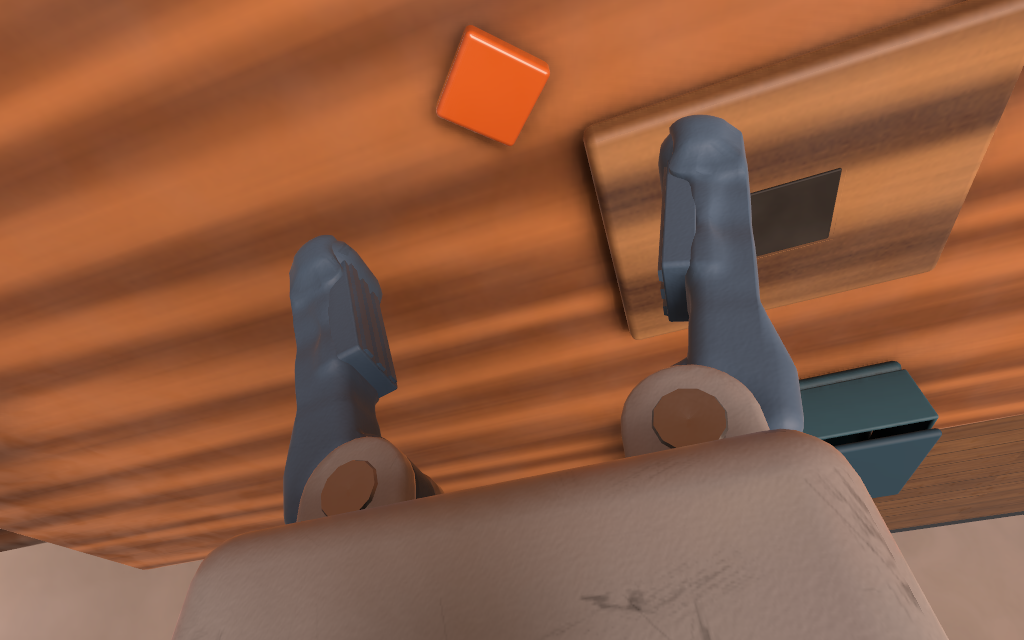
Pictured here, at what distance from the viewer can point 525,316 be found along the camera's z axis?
0.254 metres

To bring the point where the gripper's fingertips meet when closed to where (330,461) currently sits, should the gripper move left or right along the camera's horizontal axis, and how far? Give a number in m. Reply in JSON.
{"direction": "left", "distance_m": 0.027}

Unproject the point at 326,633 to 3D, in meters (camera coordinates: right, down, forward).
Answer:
(-0.018, 0.030, 0.047)

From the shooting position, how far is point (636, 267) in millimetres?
215

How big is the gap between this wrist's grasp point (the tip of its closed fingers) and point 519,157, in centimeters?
7.5

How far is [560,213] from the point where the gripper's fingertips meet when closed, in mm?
91

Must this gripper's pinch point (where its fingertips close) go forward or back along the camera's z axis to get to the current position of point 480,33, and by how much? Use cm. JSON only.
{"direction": "forward", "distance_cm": 2.8}

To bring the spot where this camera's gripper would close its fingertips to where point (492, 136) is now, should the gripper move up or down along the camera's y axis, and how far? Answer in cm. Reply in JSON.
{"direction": "up", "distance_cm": 3.8}

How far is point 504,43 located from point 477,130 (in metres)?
0.028

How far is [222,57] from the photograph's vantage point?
0.508 ft

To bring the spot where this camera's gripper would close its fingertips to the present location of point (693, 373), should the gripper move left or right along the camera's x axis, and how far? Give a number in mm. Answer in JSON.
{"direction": "right", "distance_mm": 27}

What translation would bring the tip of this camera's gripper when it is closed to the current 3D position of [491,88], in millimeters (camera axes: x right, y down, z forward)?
(-5, -48, 38)

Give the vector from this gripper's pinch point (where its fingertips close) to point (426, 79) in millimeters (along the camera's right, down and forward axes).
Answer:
(-26, -54, 43)

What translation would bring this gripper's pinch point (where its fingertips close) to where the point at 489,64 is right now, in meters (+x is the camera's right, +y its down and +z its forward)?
(-0.005, -0.053, 0.032)

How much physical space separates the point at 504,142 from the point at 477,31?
0.116 feet

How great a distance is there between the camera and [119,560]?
1.646 feet

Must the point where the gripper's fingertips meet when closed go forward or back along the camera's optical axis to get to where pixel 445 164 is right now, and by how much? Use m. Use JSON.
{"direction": "forward", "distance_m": 0.066}

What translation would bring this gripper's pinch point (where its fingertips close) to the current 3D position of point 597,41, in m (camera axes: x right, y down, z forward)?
(0.029, -0.063, 0.036)

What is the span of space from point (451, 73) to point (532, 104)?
2.8 cm

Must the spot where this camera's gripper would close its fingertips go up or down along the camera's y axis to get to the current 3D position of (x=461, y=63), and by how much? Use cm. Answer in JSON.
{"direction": "up", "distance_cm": 5.3}
